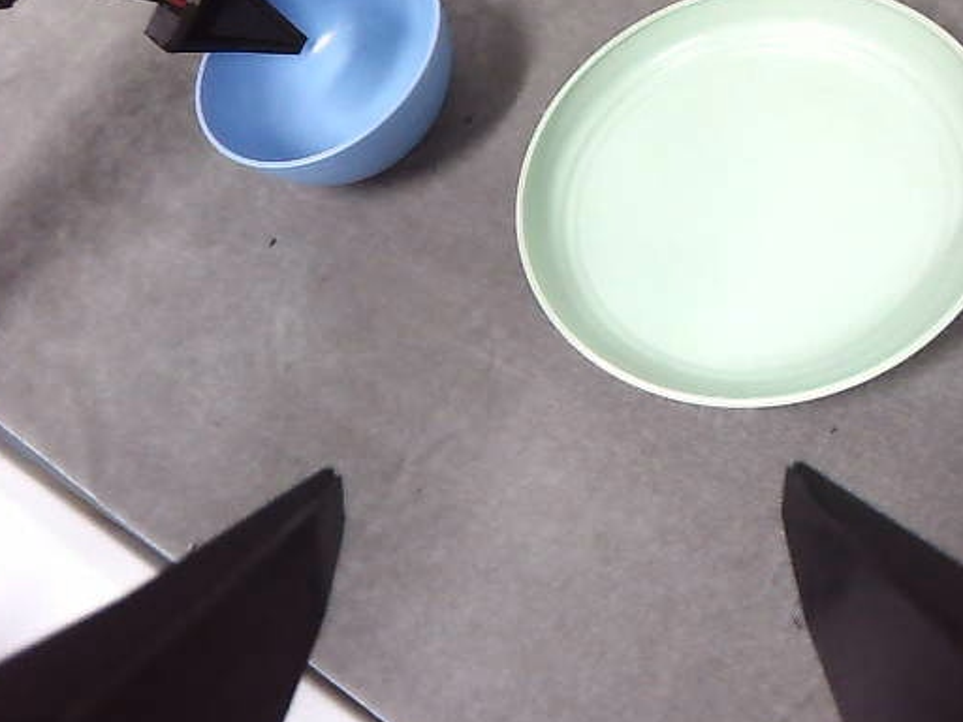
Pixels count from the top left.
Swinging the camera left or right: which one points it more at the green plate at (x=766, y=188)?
right

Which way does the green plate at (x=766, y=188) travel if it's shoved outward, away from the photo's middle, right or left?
right

